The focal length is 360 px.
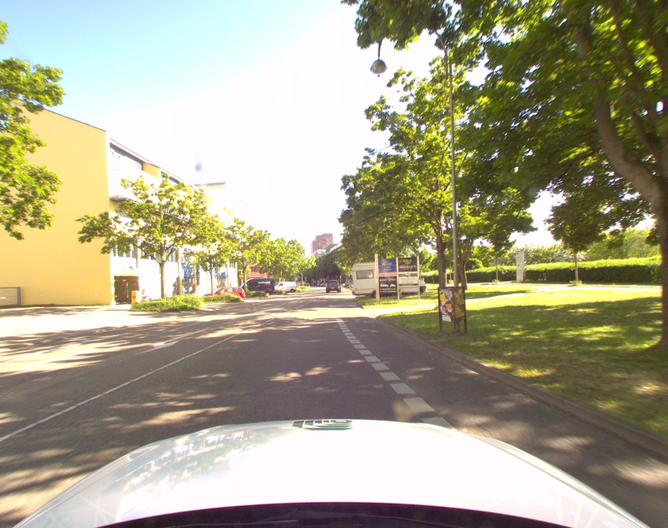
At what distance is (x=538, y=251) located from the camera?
6223cm

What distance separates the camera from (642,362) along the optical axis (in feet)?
19.5

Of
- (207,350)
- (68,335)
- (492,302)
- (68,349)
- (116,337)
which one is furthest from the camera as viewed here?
(492,302)

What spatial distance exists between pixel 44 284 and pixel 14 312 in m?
7.16

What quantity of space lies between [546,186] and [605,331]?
4101 millimetres

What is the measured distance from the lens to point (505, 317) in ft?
41.4

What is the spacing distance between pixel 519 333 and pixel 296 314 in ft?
36.6

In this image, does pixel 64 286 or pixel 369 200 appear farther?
pixel 64 286

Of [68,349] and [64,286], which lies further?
[64,286]

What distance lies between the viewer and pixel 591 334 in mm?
8652

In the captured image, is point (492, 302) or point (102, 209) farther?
point (102, 209)

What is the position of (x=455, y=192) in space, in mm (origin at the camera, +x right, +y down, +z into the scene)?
(3660, -2133, 11353)

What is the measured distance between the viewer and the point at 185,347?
9.09m

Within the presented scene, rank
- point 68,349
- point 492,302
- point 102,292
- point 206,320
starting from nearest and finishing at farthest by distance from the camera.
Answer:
1. point 68,349
2. point 206,320
3. point 492,302
4. point 102,292

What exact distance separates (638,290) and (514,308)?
10372 mm

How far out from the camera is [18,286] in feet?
97.4

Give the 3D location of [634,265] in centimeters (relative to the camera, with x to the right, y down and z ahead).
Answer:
(2209, 18, 2781)

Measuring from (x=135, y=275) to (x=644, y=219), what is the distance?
120ft

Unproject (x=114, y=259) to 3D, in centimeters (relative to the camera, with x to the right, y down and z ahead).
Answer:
(-1891, -37, 3024)

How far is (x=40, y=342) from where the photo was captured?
38.1 ft

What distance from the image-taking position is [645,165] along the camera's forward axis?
21.3ft

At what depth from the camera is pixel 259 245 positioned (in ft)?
147

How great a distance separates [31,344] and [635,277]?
119ft
